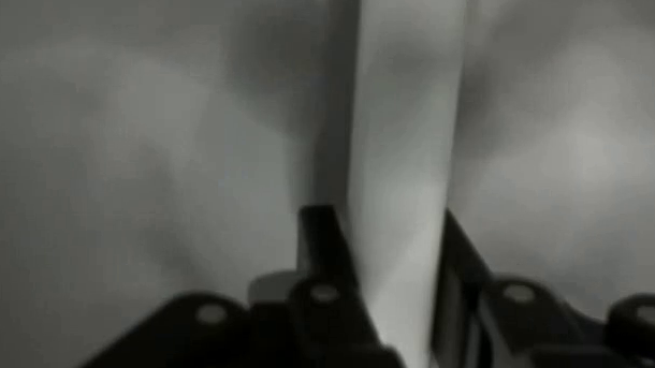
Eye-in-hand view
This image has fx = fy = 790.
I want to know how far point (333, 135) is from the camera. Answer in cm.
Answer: 17.3 centimetres.
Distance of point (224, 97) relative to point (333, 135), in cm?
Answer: 2.5 centimetres.
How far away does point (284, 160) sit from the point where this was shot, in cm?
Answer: 17.4 centimetres.
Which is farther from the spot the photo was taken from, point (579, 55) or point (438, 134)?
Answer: Point (579, 55).
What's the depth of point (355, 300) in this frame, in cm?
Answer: 12.8 centimetres.
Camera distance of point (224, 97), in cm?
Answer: 16.5 centimetres.
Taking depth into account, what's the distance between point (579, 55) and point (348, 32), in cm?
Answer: 4.8 centimetres.
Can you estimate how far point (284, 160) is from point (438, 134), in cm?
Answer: 4.3 centimetres.
